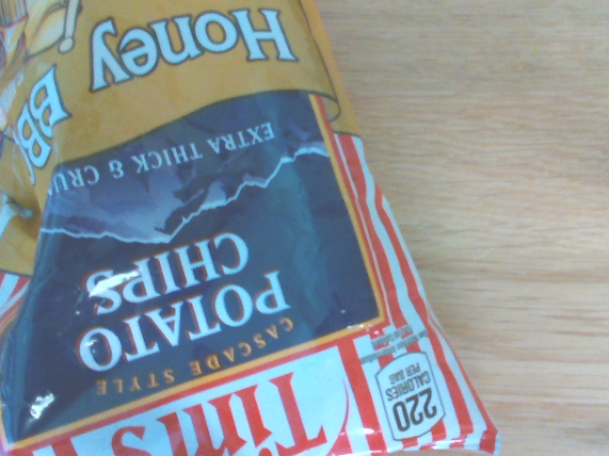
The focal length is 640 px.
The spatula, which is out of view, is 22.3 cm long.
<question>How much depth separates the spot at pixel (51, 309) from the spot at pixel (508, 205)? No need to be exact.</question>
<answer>6 cm more distance.</answer>
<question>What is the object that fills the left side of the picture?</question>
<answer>A bag of potato chips</answer>
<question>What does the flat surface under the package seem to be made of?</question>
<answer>Light-coloured wood</answer>
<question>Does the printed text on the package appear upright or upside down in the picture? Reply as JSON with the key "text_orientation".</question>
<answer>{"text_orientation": "upside down"}</answer>
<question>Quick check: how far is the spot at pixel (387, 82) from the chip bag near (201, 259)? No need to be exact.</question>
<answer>Approximately 9 cm.</answer>
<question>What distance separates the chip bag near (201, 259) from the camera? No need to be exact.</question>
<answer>Somewhere near 14 cm.</answer>
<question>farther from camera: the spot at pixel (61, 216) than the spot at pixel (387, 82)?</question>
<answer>No</answer>
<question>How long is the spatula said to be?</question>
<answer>22.3 cm</answer>
